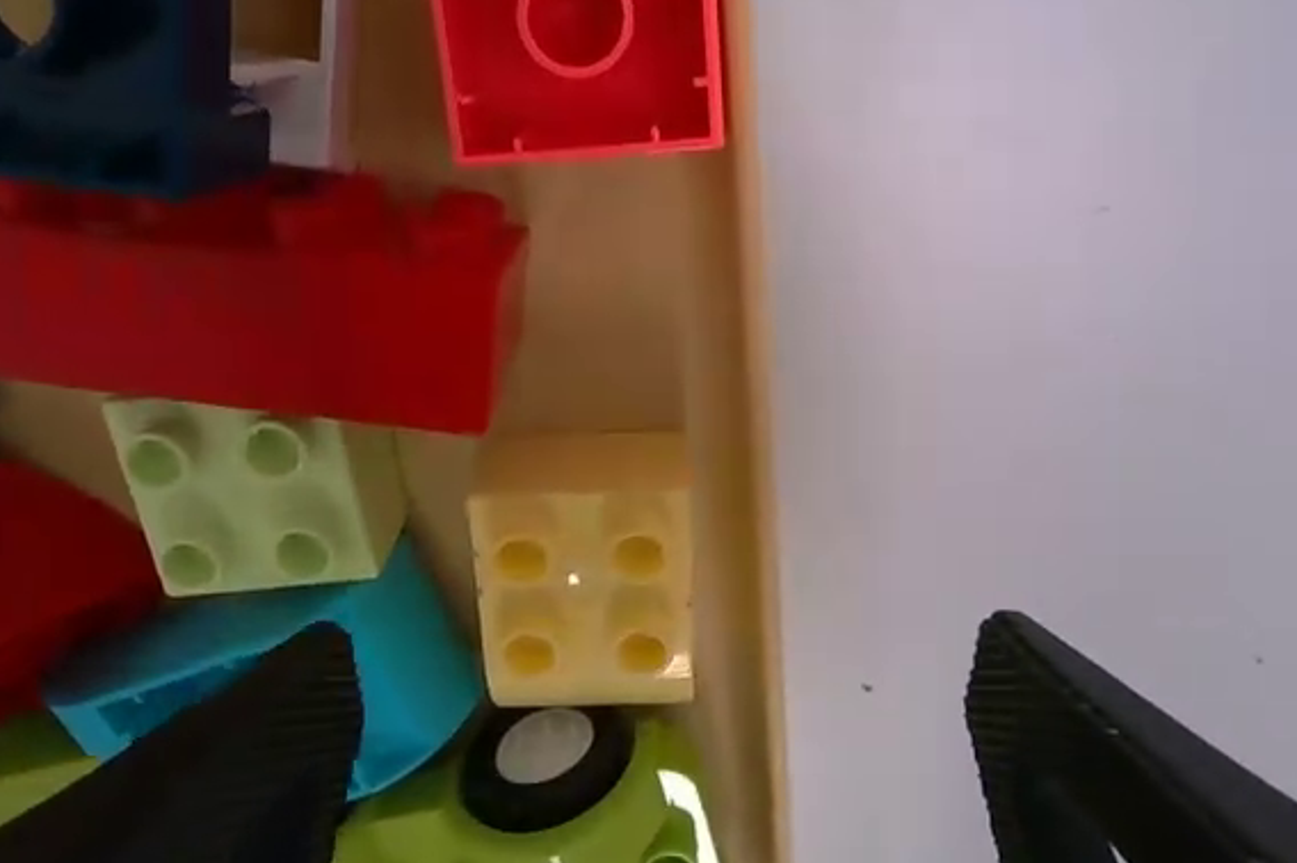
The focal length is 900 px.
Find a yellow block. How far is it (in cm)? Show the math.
Location: (581, 576)
Edge pixels: (578, 435), (582, 704)
Span in the image = sqrt((582 - 578)^2 + (704 - 435)^2) = 269 px
True span ≈ 4.2 cm
Distance = focal length * true span / span in the image = 900 * 4.2 / 269 = 14.1 cm
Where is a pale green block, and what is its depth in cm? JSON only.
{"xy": [256, 496], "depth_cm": 12.4}
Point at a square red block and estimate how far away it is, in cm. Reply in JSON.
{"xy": [576, 5], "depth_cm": 10.1}
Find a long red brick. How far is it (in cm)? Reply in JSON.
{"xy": [222, 302], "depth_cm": 10.3}
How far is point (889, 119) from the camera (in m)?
0.129
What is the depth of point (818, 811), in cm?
17.6
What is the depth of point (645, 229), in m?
0.132
